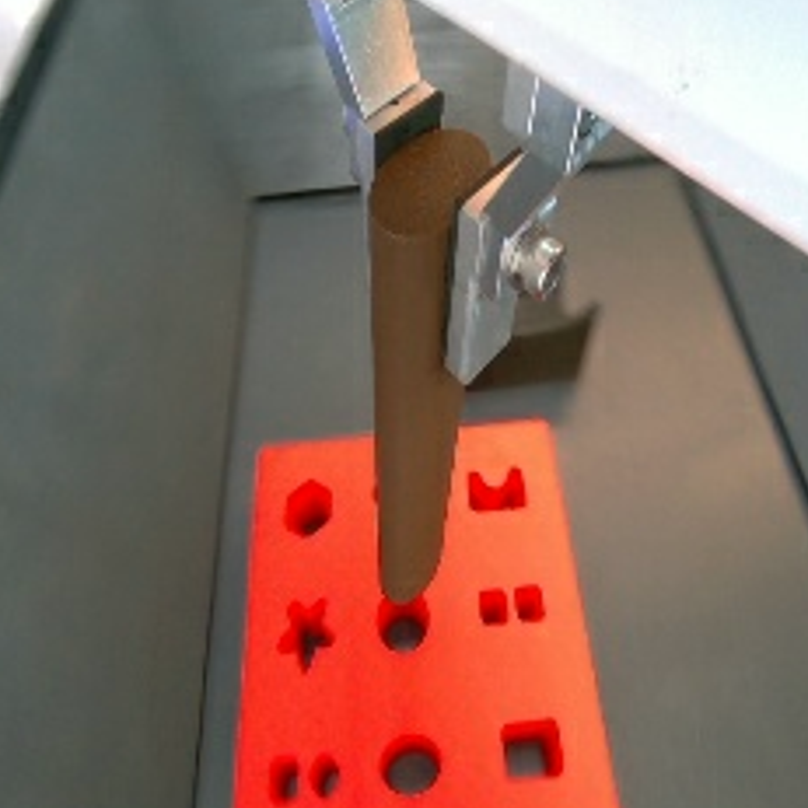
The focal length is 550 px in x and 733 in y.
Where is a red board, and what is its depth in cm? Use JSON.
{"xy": [494, 708], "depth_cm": 33.9}
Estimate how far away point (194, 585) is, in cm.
41.5
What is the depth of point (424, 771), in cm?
36.0
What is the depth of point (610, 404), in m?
0.49
